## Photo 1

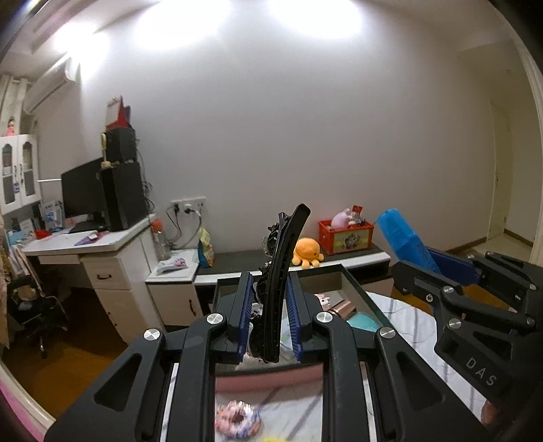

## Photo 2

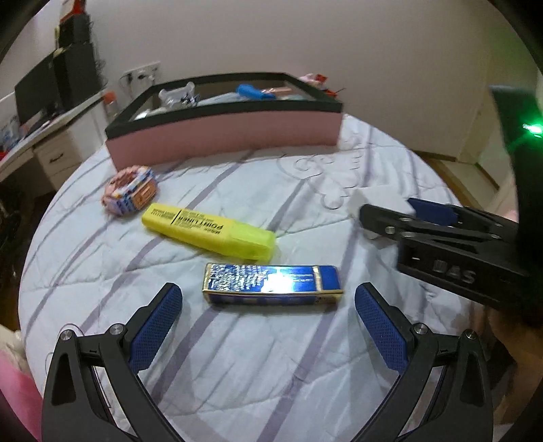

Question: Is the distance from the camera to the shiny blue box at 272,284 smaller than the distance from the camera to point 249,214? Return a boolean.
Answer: True

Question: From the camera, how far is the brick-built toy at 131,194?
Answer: 14.6 centimeters

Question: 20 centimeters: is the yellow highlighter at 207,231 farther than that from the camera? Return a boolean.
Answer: False

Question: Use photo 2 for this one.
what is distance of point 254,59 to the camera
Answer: 97.2 centimeters

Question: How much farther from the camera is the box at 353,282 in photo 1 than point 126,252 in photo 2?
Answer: 25.5 centimeters

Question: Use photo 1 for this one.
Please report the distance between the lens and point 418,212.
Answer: 145.9 centimeters

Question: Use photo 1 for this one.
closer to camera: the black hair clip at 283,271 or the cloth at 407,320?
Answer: The black hair clip

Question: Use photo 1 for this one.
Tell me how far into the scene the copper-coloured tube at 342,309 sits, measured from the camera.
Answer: 31.4 centimeters

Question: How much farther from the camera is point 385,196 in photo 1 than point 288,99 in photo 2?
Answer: 119.5 centimeters

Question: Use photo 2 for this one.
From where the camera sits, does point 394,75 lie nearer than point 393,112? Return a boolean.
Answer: True

